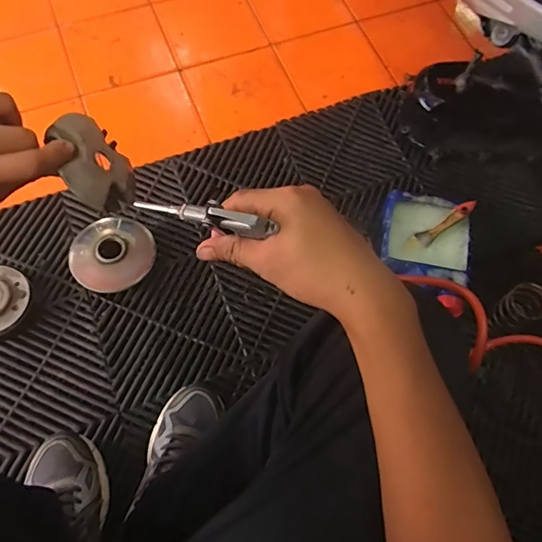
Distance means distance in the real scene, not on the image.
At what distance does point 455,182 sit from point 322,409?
0.607 metres

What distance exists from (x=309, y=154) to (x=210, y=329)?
0.363m

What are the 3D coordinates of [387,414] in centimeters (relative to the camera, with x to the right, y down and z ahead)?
(7.6, 9.4, 30.4)

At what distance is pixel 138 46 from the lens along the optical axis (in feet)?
3.077

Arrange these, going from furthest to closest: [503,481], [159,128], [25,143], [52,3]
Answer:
[52,3] → [159,128] → [503,481] → [25,143]

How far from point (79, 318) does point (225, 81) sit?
0.527m

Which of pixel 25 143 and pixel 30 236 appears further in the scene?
pixel 30 236

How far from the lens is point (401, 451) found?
0.981 ft

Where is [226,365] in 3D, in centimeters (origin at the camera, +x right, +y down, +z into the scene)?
(-6.8, 14.4, 70.9)

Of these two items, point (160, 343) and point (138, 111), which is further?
point (138, 111)

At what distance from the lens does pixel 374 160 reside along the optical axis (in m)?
0.851

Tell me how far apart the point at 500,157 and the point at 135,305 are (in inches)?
26.60

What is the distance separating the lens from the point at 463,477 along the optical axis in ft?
0.930

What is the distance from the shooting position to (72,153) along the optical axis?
366 mm

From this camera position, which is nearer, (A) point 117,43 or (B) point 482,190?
(B) point 482,190

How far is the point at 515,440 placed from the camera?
25.93 inches

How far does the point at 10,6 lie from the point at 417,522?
117.4 cm

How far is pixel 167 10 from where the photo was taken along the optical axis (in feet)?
3.201

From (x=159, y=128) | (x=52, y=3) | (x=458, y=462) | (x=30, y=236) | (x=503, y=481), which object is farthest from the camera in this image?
(x=52, y=3)

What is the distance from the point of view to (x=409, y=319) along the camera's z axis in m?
0.297

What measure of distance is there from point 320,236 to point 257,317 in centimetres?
44.7

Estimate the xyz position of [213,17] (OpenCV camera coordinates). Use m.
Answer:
(-0.119, -0.524, 0.963)

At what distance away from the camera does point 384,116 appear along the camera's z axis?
0.872m
